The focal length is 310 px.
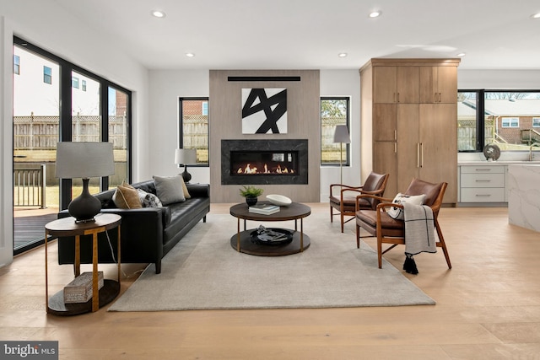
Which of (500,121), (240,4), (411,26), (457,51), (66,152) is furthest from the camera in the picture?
(500,121)

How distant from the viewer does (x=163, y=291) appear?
234 cm

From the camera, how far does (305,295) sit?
89.4 inches

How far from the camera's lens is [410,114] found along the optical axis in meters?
5.95

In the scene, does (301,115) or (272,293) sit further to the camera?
(301,115)

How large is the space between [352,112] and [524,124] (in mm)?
3671

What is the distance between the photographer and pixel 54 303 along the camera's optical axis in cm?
210

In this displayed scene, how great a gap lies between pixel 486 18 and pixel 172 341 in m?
5.22

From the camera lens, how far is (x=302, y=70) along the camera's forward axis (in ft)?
21.4

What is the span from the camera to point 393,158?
600 cm

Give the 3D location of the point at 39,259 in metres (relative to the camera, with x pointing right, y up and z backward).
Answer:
(-2.30, -0.79, -3.09)

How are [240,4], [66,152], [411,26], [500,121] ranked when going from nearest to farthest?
[66,152]
[240,4]
[411,26]
[500,121]

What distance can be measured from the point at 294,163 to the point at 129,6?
4089 mm

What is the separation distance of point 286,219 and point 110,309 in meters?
1.69

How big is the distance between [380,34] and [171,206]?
155 inches

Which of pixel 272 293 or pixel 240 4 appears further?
pixel 240 4

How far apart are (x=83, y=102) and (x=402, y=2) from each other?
4.39 meters

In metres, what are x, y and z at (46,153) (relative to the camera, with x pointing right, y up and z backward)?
(-2.71, 0.32, -3.77)

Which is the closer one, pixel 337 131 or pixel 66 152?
pixel 66 152

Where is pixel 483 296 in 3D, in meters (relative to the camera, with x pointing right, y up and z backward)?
(1.56, -0.85, -2.27)

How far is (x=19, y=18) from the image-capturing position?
3.07 metres

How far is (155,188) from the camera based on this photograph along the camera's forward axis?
162 inches

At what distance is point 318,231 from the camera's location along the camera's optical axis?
13.6 ft
